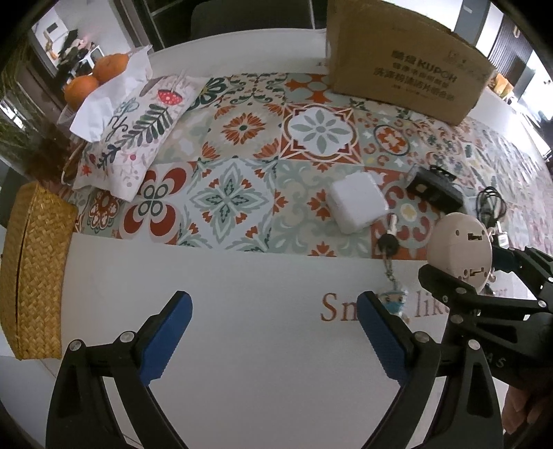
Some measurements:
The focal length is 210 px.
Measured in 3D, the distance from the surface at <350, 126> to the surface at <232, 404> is 0.328m.
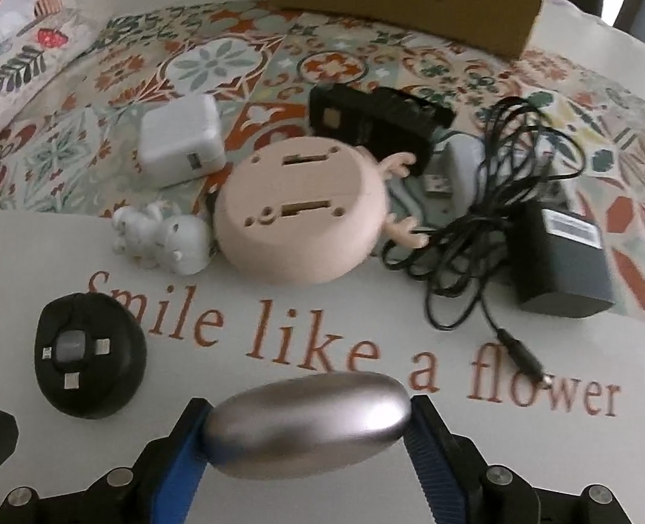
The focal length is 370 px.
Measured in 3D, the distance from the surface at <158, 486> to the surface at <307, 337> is 0.091m.
